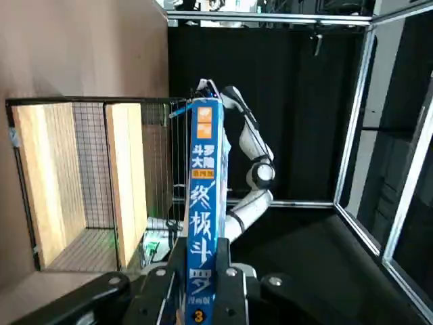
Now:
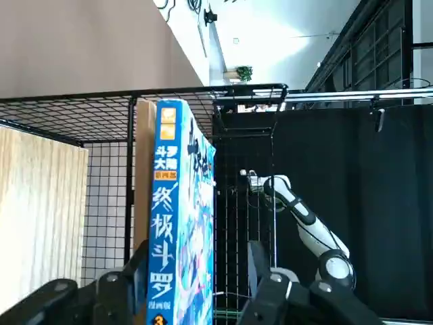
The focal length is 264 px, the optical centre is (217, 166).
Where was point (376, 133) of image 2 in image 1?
[314, 57]
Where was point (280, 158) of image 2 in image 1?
[230, 76]
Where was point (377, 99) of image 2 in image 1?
[318, 24]
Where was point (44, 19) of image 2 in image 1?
[30, 21]
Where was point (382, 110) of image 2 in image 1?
[320, 36]
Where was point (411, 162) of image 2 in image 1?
[337, 84]
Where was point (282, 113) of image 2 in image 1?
[234, 32]
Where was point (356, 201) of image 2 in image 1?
[290, 116]
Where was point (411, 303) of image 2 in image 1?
[317, 190]
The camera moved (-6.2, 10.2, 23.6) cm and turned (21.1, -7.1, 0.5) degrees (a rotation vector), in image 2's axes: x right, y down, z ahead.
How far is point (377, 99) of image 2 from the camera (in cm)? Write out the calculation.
In image 1: (318, 24)
Lens distortion: small
Corrected for the turn = (318, 24) rotated by (-21.1, 7.1, -0.5) degrees = (342, 128)
Disparity in x = 342 - 377 = -35 px
Pixels from centre = 342 - 217 = 125 px
Depth = (focal length * move right - pixels from centre * move ahead) / disparity = (264 * (-6.2) - 125 * 23.6) / (-35) = (-1636.8 - 2950) / (-35) = -4586.8 / (-35) = 131.1 cm
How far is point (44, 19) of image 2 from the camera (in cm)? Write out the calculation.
In image 1: (30, 21)
Lens distortion: small
Corrected for the turn = (30, 21) rotated by (-21.1, 7.1, -0.5) degrees = (92, 137)
Disparity in y = 137 - 19 = 118 px
Pixels from centre = 137 - 166 = -29 px
Depth = (focal length * move down - pixels from centre * move ahead) / disparity = (264 * 10.2 - (-29) * 23.6) / 118 = (2692.8 - (-684.4)) / 118 = 3377.2 / 118 = 28.6 cm
